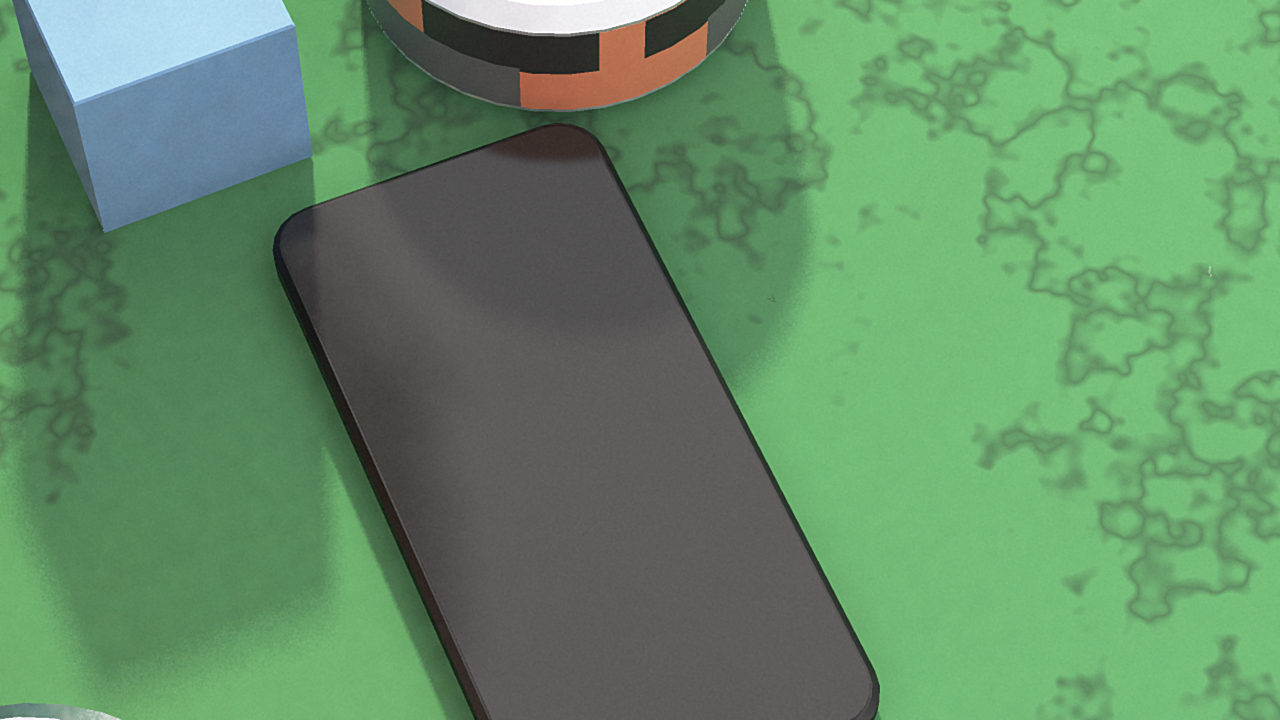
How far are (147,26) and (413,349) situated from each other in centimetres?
8.0

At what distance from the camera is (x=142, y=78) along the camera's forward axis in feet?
1.972

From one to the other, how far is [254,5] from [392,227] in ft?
0.172

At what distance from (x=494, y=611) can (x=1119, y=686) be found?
0.385 feet

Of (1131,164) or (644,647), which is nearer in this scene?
(644,647)

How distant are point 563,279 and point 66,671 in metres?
0.123

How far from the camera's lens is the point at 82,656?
589 mm

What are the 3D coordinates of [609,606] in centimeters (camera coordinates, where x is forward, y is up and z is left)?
(58.7, -4.6, 0.6)

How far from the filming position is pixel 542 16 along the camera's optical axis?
0.624m

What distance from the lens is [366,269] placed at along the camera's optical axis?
24.55 inches

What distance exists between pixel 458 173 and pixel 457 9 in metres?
0.033

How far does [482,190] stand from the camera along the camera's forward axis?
633 millimetres

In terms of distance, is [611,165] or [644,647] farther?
[611,165]

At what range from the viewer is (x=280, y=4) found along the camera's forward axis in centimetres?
61.0

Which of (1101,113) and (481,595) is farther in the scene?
(1101,113)

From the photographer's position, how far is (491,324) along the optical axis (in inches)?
24.31

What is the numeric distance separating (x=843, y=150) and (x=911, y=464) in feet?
0.244

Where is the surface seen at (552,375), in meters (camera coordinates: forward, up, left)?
(0.612, -0.003, 0.017)

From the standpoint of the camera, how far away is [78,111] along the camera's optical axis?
0.600 m

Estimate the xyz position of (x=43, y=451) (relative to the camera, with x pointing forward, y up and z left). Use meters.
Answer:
(0.611, -0.018, 0.115)

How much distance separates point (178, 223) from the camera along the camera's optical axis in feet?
2.094
